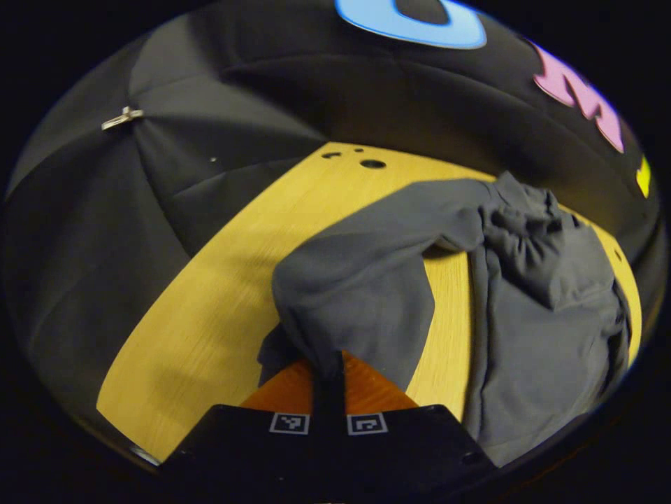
[request] How far from the camera would you say the spot at pixel 417,274 is, in centimetres? No need to be exact.
[reply] 20
[request] So how far is the spot at pixel 175,266 from the spot at pixel 266,304, in centimetres? No need to be exact.
[reply] 47
[request] Find the distance between the spot at pixel 195,141 and the camera. [centimetres] No need to be exact.
[reply] 39
[request] Is the spot at pixel 463,352 farther from the camera than the spot at pixel 249,153?
[reply] Nope
[request] Estimate the true distance between the spot at pixel 237,312 and the spot at pixel 417,274. [centimetres] No need to be exact.
[reply] 17
[request] In terms of distance from the camera, by what margin does the spot at pixel 175,266 exceed the spot at pixel 237,312, in centimetres? No need to be exact.
[reply] 31
